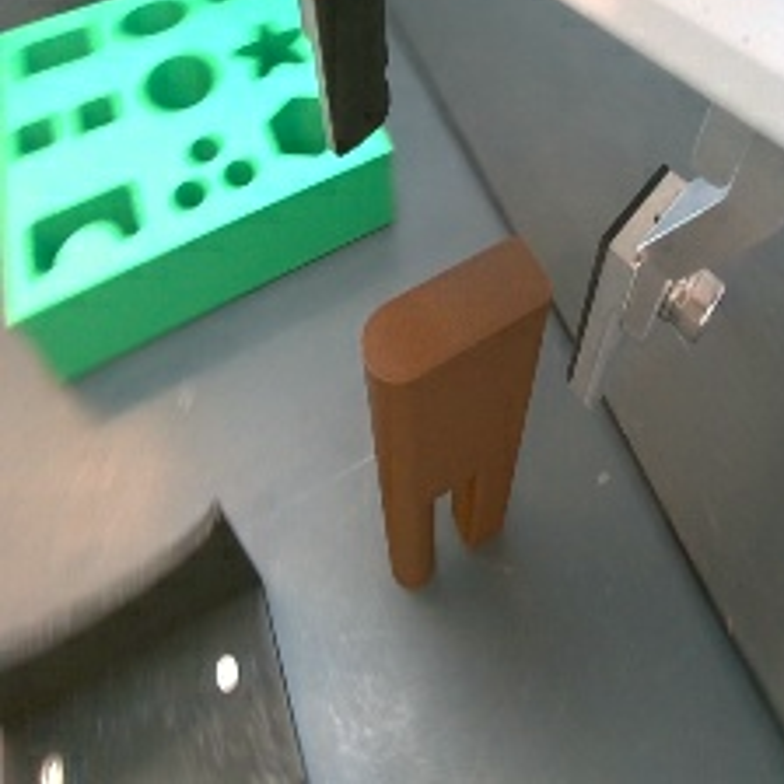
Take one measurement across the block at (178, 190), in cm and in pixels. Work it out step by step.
Actual size ≈ 22.9 cm
Opposite edges: (89, 7), (230, 297)
Apparent size = √((230 − 89)² + (297 − 7)²) = 322 px
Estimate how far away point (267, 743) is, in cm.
24.3
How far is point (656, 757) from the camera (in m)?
0.249
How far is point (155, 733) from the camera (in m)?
0.244
